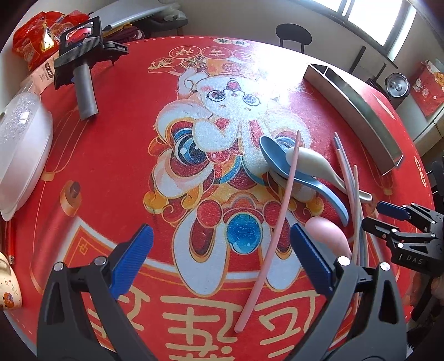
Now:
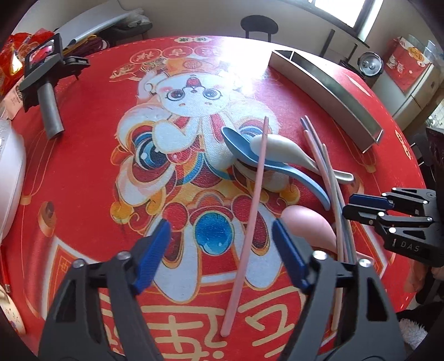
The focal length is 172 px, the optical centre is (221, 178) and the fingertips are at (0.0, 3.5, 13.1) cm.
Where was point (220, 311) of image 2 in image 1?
[238, 308]
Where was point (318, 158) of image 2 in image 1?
[346, 174]
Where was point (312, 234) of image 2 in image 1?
[332, 244]
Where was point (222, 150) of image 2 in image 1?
[259, 156]
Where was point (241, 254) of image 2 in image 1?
[266, 255]
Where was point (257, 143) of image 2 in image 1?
[290, 155]
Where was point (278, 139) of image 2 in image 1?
[310, 153]
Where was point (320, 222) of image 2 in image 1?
[339, 234]
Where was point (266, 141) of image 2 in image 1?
[298, 154]
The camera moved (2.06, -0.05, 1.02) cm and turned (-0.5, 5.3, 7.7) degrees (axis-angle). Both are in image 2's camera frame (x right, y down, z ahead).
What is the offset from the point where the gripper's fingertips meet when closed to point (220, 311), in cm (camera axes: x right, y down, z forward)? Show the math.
Match in image 1: (238, 308)
Lens distortion: too large to triangulate
Depth by eye ≈ 11.6 cm
Right of the camera ≈ -0.1 cm
Down from the camera ≈ 11.6 cm
Offset = (right, down, depth) − fingertips = (-0.1, 11.6, 11.6) − (0.0, 3.5, 13.1) = (-0.1, 8.1, -1.5) cm
Would closing now pinch that exact spot? no
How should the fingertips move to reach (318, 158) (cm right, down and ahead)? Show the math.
Match in image 1: (346, 174)
Lens distortion: too large to triangulate
Depth by eye ≈ 18.8 cm
Right of the camera ≈ 12.1 cm
Down from the camera ≈ -2.5 cm
Offset = (right, down, depth) − fingertips = (12.1, -2.5, 18.8) − (0.0, 3.5, 13.1) = (12.1, -6.0, 5.7) cm
Would closing now pinch that exact spot? no
